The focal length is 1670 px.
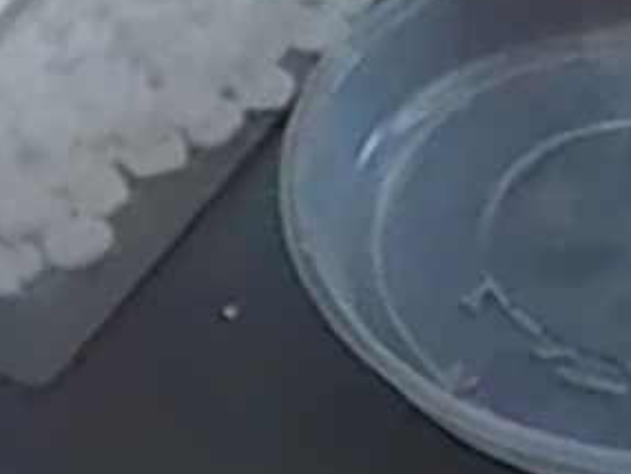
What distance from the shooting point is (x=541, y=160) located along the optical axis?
0.588 meters

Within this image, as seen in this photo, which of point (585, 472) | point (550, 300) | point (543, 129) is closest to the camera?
point (585, 472)

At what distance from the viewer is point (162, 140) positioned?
0.591 metres

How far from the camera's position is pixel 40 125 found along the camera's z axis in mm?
588

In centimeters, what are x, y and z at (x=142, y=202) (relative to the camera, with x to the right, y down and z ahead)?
(-5.8, -1.2, 57.7)

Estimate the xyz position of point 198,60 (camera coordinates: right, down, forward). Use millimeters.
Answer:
(-42, -63, 610)

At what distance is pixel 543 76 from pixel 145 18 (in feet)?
0.480

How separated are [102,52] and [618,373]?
0.725 feet

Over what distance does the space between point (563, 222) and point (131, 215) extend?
0.146 m

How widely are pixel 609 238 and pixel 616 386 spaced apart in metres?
0.064

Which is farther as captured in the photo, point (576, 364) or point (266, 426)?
point (266, 426)

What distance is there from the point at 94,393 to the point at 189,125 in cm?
10.5

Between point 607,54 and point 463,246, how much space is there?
109 mm

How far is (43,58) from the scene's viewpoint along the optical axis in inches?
23.76

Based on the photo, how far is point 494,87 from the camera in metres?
0.602

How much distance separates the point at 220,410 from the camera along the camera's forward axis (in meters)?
0.572

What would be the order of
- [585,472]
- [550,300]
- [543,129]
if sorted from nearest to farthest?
[585,472]
[550,300]
[543,129]

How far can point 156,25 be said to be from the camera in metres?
0.614

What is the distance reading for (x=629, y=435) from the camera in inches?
19.24

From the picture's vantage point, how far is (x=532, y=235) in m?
0.557

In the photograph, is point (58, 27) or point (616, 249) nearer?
point (616, 249)

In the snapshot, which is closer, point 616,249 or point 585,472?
point 585,472

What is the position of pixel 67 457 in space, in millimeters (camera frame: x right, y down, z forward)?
(-77, 69, 537)
